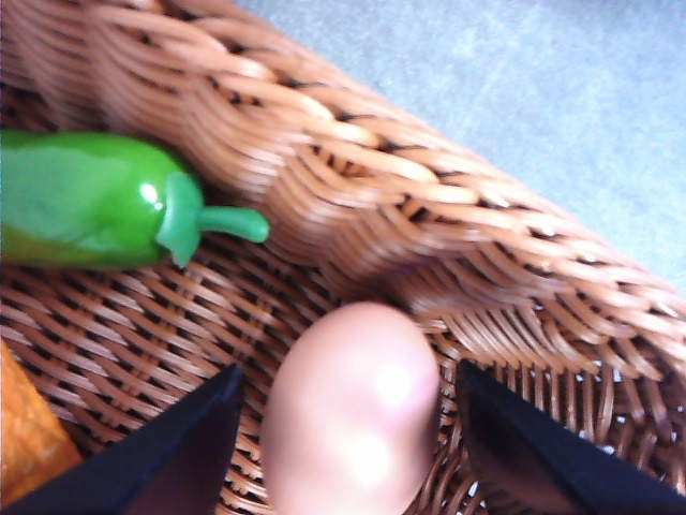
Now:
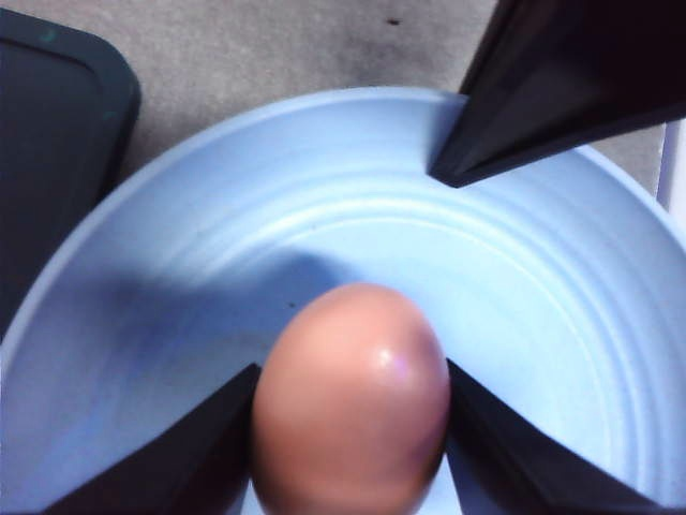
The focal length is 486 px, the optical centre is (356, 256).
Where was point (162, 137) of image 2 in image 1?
out of view
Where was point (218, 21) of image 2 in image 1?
out of view
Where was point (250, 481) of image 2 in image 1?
on the gripper
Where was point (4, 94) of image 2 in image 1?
out of view
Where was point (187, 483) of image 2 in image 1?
on the gripper
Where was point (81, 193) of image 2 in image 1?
out of view
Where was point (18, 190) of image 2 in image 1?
out of view
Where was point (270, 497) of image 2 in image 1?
on the gripper
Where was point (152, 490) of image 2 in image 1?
on the gripper
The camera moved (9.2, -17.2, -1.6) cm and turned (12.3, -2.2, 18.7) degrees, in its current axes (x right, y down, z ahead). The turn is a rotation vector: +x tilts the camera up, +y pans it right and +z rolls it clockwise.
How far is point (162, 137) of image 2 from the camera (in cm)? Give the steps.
Match in image 1: out of view, so can't triangulate
Estimated depth ≈ 20.4 cm
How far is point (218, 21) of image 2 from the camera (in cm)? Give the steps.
Match in image 1: out of view, so can't triangulate
Estimated depth ≈ 21.3 cm
